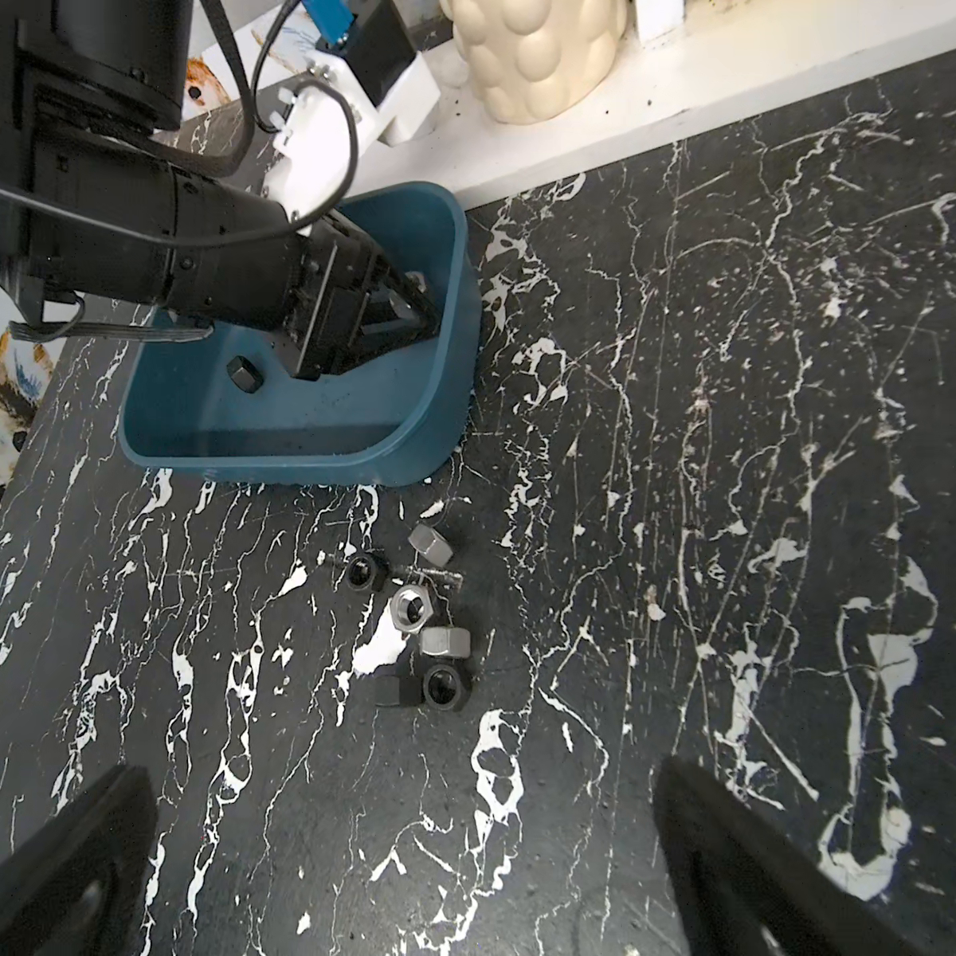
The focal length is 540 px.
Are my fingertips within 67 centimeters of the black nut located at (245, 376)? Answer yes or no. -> Yes
